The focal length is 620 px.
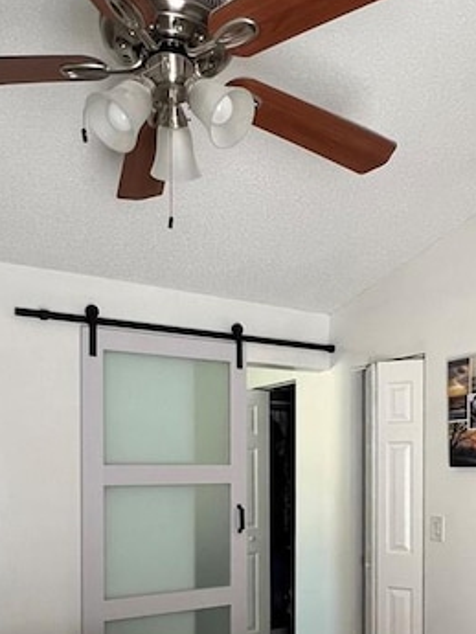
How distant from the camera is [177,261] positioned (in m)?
3.26

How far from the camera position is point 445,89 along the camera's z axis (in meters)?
2.40

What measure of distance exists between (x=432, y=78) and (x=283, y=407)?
2.79 m

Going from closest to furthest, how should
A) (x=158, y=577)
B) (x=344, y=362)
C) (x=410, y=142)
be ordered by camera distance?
(x=410, y=142) → (x=158, y=577) → (x=344, y=362)

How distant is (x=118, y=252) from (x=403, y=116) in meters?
1.40

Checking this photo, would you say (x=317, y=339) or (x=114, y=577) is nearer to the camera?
(x=114, y=577)

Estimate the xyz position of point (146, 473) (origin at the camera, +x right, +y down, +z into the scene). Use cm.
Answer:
(-48, 84, 320)

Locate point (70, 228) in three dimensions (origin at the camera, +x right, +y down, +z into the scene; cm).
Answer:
(-72, -33, 295)

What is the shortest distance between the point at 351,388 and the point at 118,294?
4.86ft

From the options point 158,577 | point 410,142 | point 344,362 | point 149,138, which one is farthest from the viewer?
point 344,362

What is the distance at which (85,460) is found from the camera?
306cm

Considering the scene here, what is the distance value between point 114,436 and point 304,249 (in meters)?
1.35

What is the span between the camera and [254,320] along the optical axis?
3.75 m

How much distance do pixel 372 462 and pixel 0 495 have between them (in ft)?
6.23

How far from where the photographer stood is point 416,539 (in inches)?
121

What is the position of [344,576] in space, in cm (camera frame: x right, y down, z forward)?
(67, 163, 360)

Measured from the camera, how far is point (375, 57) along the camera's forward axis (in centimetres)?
226

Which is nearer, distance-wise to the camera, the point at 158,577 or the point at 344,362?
the point at 158,577

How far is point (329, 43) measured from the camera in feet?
7.20

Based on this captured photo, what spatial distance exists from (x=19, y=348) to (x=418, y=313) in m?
2.01

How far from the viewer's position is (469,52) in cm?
228

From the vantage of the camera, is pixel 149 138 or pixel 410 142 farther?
pixel 410 142

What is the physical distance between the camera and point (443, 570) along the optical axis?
2874mm
